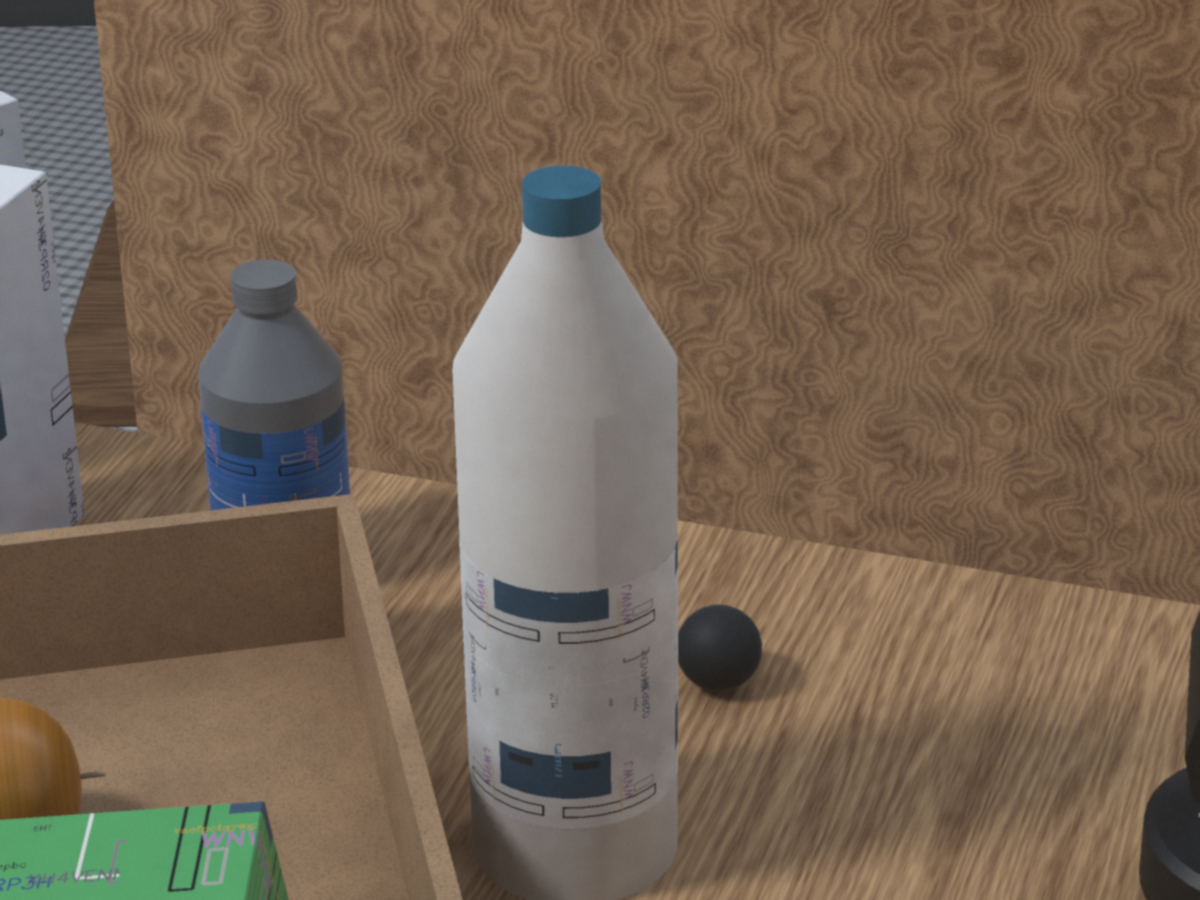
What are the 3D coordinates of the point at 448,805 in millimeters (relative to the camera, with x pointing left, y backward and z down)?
(66, -1347, 155)

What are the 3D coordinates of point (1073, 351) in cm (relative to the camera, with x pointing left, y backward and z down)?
(-26.4, -172.1, -5.5)

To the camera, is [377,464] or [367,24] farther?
[377,464]

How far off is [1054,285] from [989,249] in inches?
1.61

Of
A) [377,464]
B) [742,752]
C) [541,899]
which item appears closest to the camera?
[541,899]

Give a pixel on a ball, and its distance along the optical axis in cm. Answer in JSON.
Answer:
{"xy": [719, 647], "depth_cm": 139.5}

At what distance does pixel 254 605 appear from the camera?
143.8cm

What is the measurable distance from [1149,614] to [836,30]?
39.0 cm

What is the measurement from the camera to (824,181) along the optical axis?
1.719 metres

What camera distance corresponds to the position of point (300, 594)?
1.440 meters

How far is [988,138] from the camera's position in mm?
1675

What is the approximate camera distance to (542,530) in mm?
1195

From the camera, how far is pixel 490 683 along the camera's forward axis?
124.6 cm

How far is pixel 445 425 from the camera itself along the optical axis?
188.3cm

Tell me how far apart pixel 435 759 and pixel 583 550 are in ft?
0.702

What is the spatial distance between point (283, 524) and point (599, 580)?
0.846 ft

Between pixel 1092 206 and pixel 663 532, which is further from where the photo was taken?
pixel 1092 206

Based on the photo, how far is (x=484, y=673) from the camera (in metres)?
1.247
